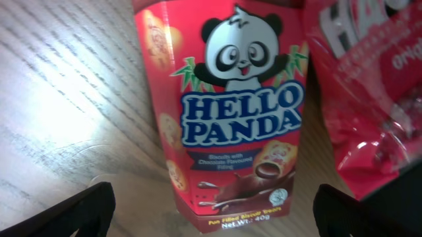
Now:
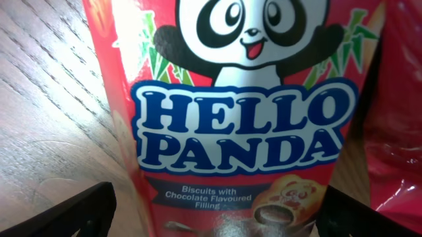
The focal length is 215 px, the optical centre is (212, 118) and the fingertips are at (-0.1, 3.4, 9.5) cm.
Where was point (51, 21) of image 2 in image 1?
[108, 61]
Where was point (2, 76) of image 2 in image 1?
[72, 101]
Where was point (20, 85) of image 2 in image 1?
[83, 106]
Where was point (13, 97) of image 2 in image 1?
[78, 115]
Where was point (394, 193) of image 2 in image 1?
[347, 153]
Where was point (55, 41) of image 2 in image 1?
[109, 73]
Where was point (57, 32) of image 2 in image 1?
[111, 67]
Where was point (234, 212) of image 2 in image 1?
[242, 171]
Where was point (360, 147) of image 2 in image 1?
[325, 126]
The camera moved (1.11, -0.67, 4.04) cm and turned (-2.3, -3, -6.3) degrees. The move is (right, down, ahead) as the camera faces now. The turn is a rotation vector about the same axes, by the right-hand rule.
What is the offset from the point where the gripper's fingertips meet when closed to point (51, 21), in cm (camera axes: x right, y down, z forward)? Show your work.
Same point in image 1: (108, 61)
Lens distortion: small
Corrected for the turn = (108, 61) rotated by (2.3, 3, 6.3) degrees = (128, 43)
Parallax in x = 128 - 51 = 77 px
Pixels from centre = 128 - 212 = -84 px
Depth = (focal length × move right - pixels from centre × move ahead) / parallax = (215 × 1.11 - (-84) × 4.04) / 77 = (238.65 - (-339.36)) / 77 = 578.01 / 77 = 7.5 cm
Right of the camera = (x - centre x) × depth / focal length = (51 - 212) × 7.5 / 215 = -5.6 cm
Down from the camera = (y - centre y) × depth / focal length = (21 - 118) × 7.5 / 215 = -3.4 cm
Offset = (right, down, depth) - fingertips = (-5.6, -3.4, 7.5) - (-0.1, 3.4, 9.5) = (-5.5, -6.8, -2.0) cm
If I closed now, would that point be between the fingertips? no
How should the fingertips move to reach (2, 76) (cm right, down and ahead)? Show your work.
Same point in image 1: (72, 101)
Lens distortion: small
Corrected for the turn = (72, 101) rotated by (2.3, 3, 6.3) degrees = (90, 79)
Parallax in x = 90 - 2 = 88 px
Pixels from centre = 90 - 212 = -122 px
Depth = (focal length × move right - pixels from centre × move ahead) / parallax = (215 × 1.11 - (-122) × 4.04) / 88 = (238.65 - (-492.88)) / 88 = 731.53 / 88 = 8.3 cm
Right of the camera = (x - centre x) × depth / focal length = (2 - 212) × 8.3 / 215 = -8.1 cm
Down from the camera = (y - centre y) × depth / focal length = (76 - 118) × 8.3 / 215 = -1.6 cm
Offset = (right, down, depth) - fingertips = (-8.1, -1.6, 8.3) - (-0.1, 3.4, 9.5) = (-8.0, -5.0, -1.2) cm
If I closed now, would that point be between the fingertips? no
